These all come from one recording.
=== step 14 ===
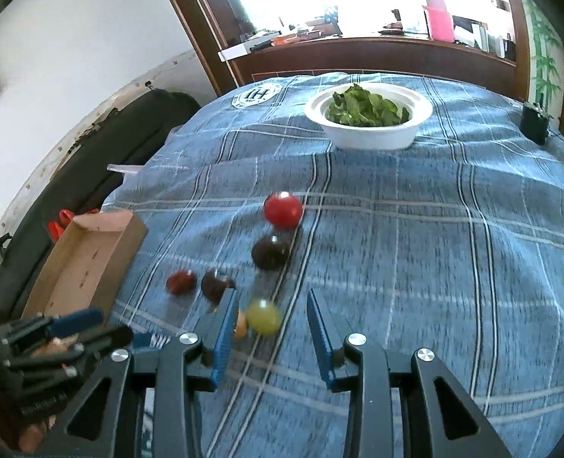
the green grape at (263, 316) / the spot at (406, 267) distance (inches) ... 4.3
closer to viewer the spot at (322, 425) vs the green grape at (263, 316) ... spot at (322, 425)
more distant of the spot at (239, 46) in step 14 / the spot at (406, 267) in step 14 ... spot at (239, 46) in step 14
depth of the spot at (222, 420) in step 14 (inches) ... 4.6
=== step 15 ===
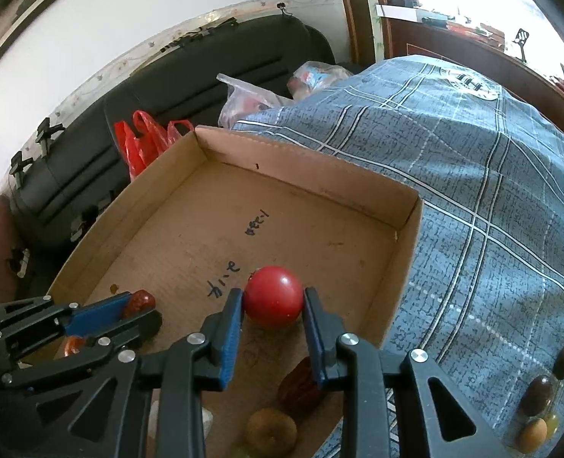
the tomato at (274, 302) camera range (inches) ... 4.1
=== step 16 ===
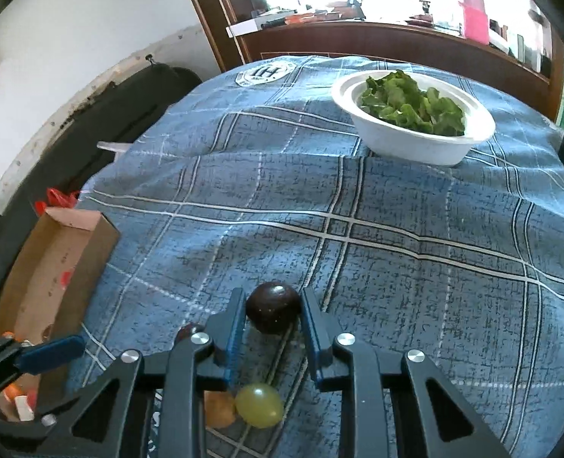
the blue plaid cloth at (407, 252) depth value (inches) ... 5.2
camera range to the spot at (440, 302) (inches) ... 4.3
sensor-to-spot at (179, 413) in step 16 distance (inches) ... 1.7
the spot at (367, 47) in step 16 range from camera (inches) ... 19.3
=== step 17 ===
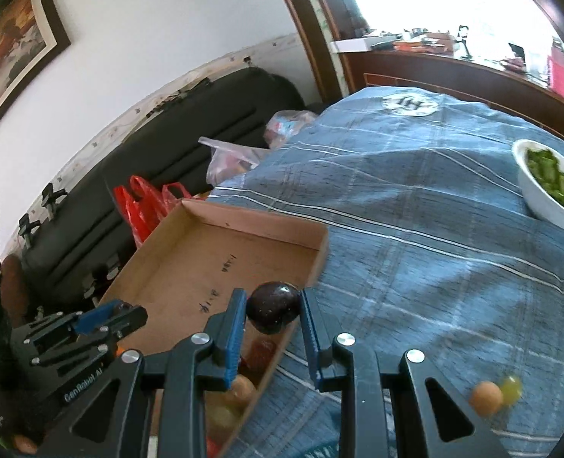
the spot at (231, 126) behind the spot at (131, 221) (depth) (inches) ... 7.7
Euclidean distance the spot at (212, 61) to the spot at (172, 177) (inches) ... 28.2
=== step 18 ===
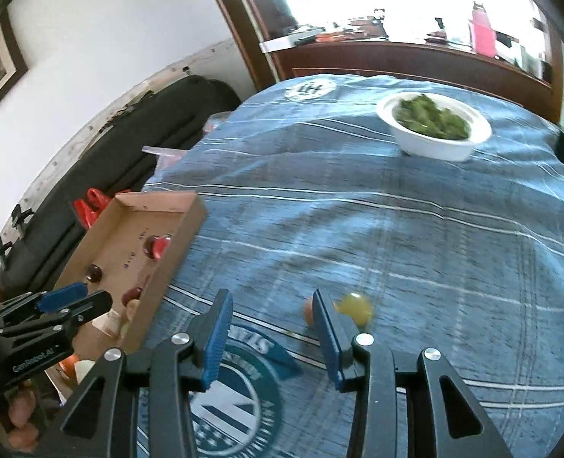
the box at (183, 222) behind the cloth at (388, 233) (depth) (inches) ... 2.0
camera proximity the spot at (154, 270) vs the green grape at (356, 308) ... green grape at (356, 308)
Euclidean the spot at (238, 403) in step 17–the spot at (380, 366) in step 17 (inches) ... 4.7
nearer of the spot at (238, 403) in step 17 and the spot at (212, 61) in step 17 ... spot at (238, 403) in step 17
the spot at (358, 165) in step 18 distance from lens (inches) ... 10.0
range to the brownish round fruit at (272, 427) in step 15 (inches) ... 3.1
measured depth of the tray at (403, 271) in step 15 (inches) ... 4.1
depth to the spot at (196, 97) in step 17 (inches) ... 37.4
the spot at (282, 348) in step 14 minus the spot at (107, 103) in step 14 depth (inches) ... -30.6
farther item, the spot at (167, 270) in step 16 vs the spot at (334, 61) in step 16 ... spot at (334, 61) in step 16
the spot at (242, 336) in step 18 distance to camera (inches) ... 6.9
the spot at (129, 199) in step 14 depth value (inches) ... 13.9
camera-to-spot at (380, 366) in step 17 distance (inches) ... 2.6
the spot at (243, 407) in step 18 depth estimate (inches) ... 5.3
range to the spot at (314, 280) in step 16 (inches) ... 5.4
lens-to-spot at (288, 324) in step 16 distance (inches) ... 4.6
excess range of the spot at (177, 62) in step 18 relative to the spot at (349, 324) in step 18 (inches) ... 37.7
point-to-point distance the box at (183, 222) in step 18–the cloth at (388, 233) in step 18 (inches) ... 8.4
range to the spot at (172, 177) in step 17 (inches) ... 37.2
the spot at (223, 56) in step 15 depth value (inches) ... 29.6
